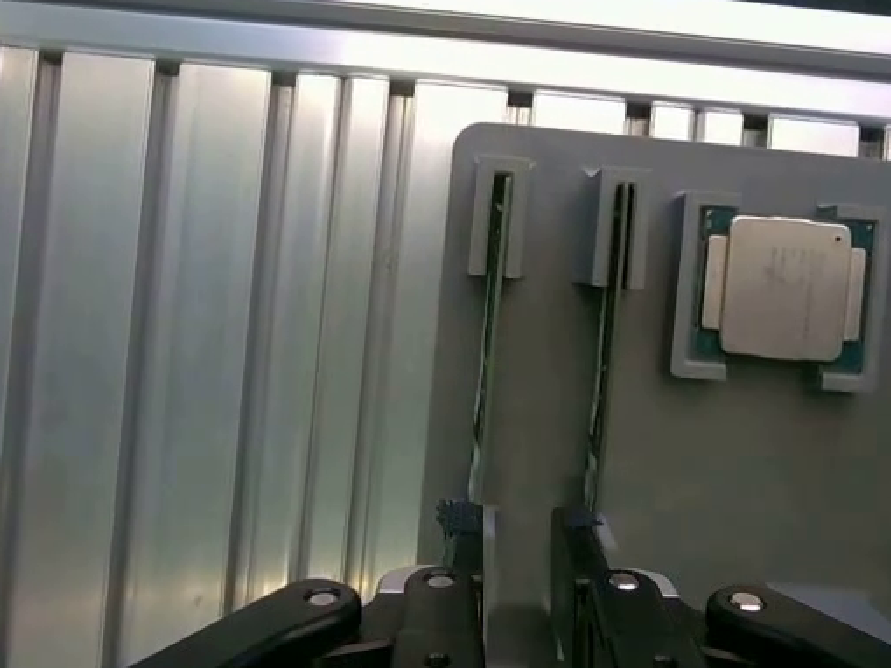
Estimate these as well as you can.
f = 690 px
The physical width of the square silver processor comes out to 48mm.
